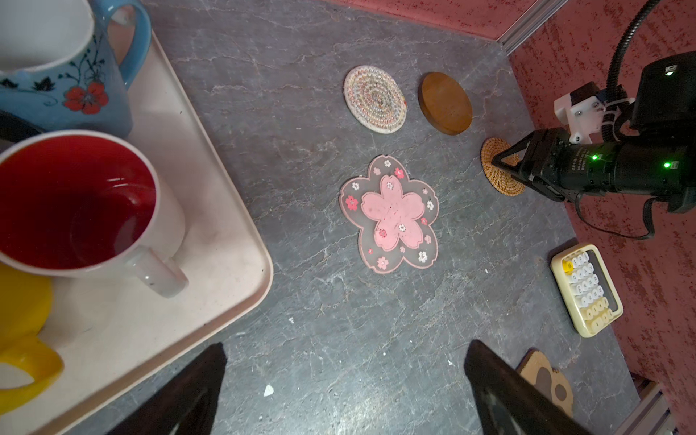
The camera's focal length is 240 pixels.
Compute the depth of the point at [475, 283] in camera coordinates. Give it in cm. 35.4
In terms of distance from the camera, by what margin does the point at [352, 39] exceed the point at [92, 354]? Give it in cm. 20.0
How far does the point at [412, 325] lie from the point of view of this shot? Give it in cm. 30.0
In the actual world, the point at [475, 283] is how far from the point at [485, 111]? Give it in cm. 31.5
How much further away from here is the point at [485, 111] than the point at [260, 266]? Give it in cm. 22.4
From the camera, how far is the point at [204, 404]? Give it in cm. 8.3
